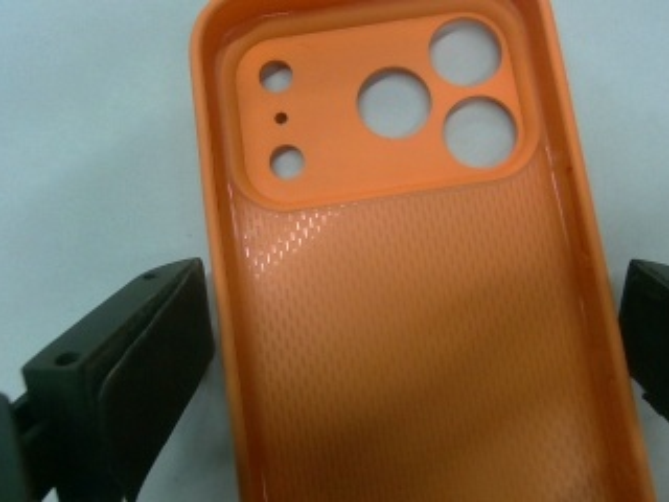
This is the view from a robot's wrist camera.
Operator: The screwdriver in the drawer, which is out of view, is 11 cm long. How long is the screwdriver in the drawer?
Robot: The screwdriver is 11 cm long.
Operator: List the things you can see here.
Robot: There is an orange phone case, a pale surface and two dark gripper fingers.
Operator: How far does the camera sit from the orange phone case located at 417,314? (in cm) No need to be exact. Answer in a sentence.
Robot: The camera's distance to the orange phone case located at 417,314 comes out to 10 centimeters.
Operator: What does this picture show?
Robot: It shows an orange phone case on a light surface between two dark gripper fingers.
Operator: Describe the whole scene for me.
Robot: An orange phone case lies on a pale, plain surface with its inside facing up. It has a raised camera panel with several round holes, and the back has a fine textured pattern. Dark gripper fingers are visible at the left and right edges.
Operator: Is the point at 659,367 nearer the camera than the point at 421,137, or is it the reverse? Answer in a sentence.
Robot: Of the two, the point at 659,367 and the point at 421,137, the one nearest the camera is the point at 659,367.
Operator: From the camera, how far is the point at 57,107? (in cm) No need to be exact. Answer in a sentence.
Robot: As far as I can tell, the point at 57,107 is 11 centimeters from the camera.
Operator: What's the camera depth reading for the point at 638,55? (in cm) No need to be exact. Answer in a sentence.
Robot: Relative to the camera, the point at 638,55 sits at a depth of 10 centimeters.
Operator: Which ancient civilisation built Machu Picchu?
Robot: The Inca
